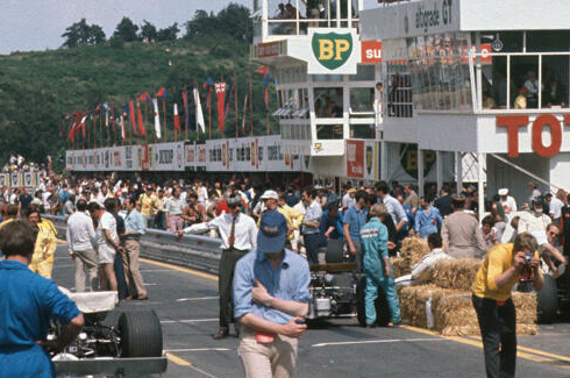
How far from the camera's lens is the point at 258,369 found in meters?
10.00

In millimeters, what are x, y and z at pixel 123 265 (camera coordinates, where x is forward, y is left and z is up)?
(26920, 2915, -1395)

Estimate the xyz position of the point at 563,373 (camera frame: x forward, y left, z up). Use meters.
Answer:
(16.12, -3.09, -2.05)

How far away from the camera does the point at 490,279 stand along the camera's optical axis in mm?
13549

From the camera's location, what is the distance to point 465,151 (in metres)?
40.8

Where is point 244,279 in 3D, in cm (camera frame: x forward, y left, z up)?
(1016, 28, -62)

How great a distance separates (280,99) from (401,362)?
55718 mm

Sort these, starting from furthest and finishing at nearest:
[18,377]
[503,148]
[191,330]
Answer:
[503,148] > [191,330] > [18,377]

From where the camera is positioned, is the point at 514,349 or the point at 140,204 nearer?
the point at 514,349

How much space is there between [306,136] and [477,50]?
2481 cm

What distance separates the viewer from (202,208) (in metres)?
42.7

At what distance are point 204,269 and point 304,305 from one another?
24.5m

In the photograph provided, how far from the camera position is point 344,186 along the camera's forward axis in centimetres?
6309

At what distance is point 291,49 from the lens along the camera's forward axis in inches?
2579

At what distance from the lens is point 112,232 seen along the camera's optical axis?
2458 centimetres

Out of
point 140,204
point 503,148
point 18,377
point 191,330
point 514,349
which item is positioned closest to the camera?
point 18,377

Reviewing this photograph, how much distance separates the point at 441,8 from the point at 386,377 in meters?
27.6

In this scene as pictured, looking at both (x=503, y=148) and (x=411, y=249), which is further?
(x=503, y=148)

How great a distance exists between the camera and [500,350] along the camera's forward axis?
1373 centimetres

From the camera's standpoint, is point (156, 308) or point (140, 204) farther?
point (140, 204)

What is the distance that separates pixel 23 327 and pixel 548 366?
9.52 m

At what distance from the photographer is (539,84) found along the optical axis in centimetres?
4009

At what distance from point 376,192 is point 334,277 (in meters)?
4.88
